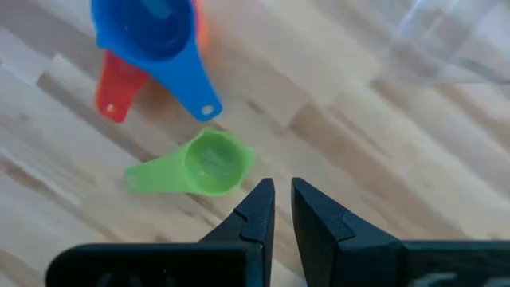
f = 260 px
Q1. What's the forward offset of the green cup at (209, 165) from the fingertips along the tool axis?
[A] 164 millimetres [B] 80 millimetres [C] 39 millimetres
A1. [A] 164 millimetres

Q2. The green cup at (209, 165) sideways from the fingers: how far?
[A] right 67 millimetres [B] left 67 millimetres
A2. [B] left 67 millimetres

